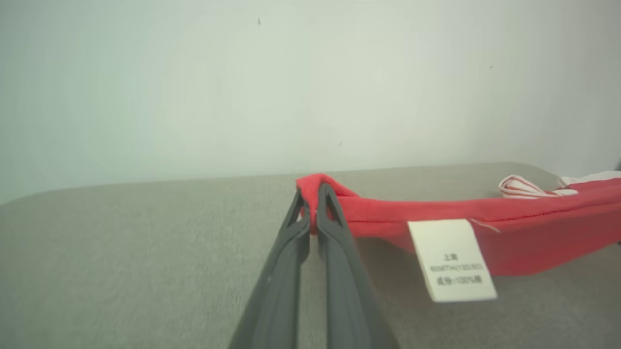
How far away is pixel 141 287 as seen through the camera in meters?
0.203

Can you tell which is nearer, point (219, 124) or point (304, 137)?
point (219, 124)

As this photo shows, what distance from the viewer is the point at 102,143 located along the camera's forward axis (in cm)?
47.6

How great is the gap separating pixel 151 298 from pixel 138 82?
1.448 feet

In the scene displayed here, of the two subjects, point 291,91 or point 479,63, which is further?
point 479,63

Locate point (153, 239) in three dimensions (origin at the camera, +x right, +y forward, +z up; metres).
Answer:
(-0.175, 0.254, -0.059)

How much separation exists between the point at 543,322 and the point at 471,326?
0.073 m

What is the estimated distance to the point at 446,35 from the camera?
1.744 ft

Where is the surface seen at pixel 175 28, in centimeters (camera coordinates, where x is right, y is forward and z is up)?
(-25.3, 42.2, 29.3)

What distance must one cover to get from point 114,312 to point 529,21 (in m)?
0.958

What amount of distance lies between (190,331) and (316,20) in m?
0.542

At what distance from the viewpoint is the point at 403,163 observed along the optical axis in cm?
66.6

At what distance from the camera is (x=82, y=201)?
31.7 centimetres

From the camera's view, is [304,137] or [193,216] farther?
[304,137]

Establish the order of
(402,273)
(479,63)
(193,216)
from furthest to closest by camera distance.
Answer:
(479,63) → (193,216) → (402,273)

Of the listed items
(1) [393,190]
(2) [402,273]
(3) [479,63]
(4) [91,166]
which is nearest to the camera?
(2) [402,273]

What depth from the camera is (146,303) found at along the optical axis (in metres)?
0.190

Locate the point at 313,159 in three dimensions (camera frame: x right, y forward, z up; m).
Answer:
(0.006, 0.603, 0.067)

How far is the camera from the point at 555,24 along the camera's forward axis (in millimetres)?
570

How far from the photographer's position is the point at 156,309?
186 millimetres

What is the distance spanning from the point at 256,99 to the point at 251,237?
1.157ft

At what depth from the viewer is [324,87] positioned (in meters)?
0.530

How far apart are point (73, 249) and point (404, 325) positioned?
1.101 ft
